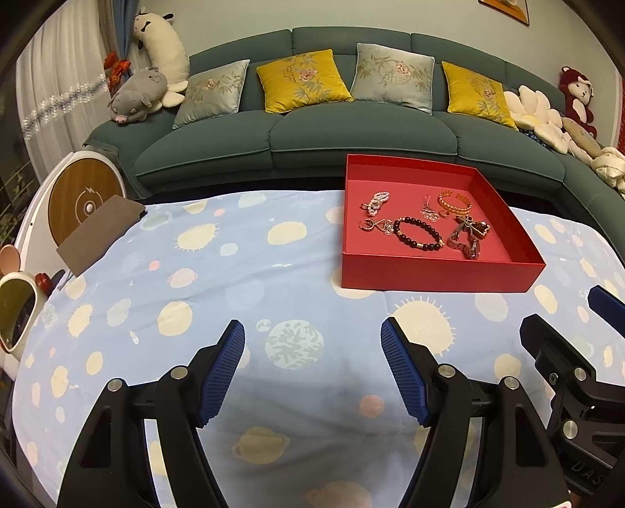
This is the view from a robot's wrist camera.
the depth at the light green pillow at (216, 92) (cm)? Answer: 94.4 cm
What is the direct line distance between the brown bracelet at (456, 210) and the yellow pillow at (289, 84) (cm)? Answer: 103.0 cm
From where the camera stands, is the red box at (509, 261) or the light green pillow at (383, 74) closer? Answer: the red box
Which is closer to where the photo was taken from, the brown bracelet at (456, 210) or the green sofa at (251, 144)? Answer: the brown bracelet
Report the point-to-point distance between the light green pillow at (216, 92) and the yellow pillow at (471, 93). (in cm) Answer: 130.7 cm
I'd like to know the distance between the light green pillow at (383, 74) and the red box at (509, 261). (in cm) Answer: 110.7 cm
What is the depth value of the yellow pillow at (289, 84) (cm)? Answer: 91.9 cm
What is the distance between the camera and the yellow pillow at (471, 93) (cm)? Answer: 80.8 cm
